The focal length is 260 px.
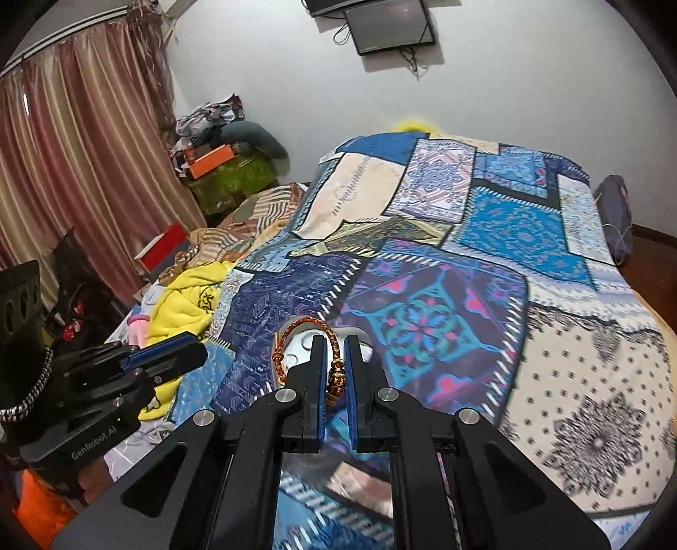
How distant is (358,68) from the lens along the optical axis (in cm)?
103.7

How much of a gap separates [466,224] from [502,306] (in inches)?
10.40

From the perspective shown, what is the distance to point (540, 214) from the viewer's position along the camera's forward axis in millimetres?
406

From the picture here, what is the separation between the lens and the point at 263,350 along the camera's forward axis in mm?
286

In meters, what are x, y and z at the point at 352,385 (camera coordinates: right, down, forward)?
(0.008, 0.037, 0.085)

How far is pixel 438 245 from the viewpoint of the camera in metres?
0.337

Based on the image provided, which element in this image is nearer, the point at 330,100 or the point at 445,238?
the point at 445,238

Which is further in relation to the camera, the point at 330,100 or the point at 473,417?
the point at 330,100

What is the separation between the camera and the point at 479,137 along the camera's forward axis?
1032 mm

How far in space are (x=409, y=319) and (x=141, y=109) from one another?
215.6 cm

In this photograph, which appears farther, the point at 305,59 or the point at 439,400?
the point at 305,59

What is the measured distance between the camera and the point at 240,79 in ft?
4.270

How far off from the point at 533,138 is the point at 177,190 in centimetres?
223.1

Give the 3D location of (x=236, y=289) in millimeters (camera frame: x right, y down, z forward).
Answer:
(-162, 16, 433)

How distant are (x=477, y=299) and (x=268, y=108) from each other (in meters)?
1.732

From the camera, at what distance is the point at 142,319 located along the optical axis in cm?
61.7

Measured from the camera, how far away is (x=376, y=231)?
0.430 meters

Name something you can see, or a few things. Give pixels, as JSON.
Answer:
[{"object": "red-and-gold cord bracelet", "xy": [304, 330]}]
